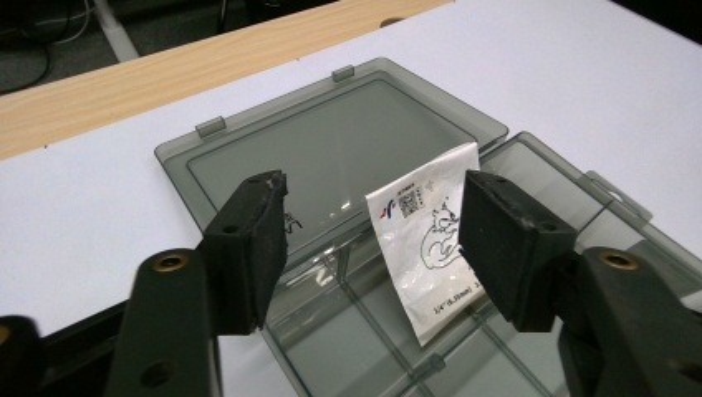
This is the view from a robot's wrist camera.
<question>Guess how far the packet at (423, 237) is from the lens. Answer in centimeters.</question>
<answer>Approximately 18.7 cm.</answer>
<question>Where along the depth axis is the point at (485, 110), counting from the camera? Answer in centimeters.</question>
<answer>Approximately 29.9 cm.</answer>
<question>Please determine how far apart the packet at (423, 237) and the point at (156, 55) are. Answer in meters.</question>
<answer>Approximately 0.304 m.</answer>
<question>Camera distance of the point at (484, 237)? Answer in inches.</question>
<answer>Approximately 3.9 in.</answer>
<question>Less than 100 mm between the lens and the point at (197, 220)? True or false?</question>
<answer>False.</answer>
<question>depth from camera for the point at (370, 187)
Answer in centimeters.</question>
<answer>Approximately 23.7 cm.</answer>
